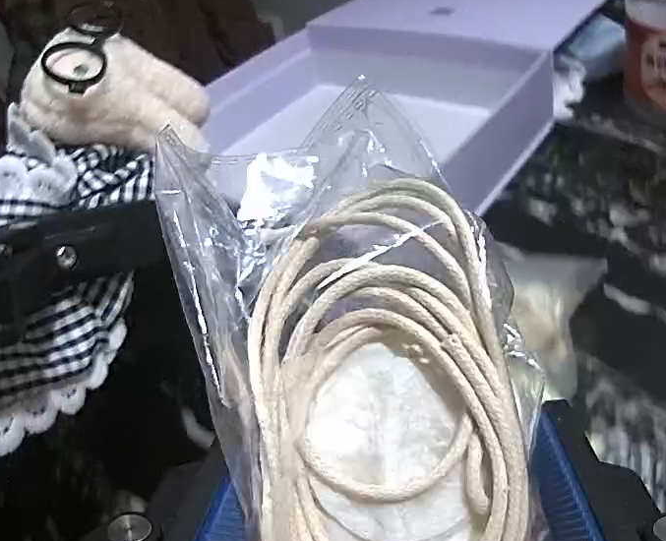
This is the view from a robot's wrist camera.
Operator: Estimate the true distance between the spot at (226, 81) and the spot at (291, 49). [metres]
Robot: 0.074
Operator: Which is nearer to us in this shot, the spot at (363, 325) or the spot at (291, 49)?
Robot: spot at (363, 325)
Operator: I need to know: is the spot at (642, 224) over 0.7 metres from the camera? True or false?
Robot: false
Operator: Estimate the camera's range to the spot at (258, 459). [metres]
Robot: 0.106
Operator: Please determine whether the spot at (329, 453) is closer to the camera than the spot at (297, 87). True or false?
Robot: true
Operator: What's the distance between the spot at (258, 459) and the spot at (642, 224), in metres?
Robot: 0.285
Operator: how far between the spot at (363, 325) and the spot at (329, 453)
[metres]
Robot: 0.025
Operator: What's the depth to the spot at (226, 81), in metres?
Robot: 0.447
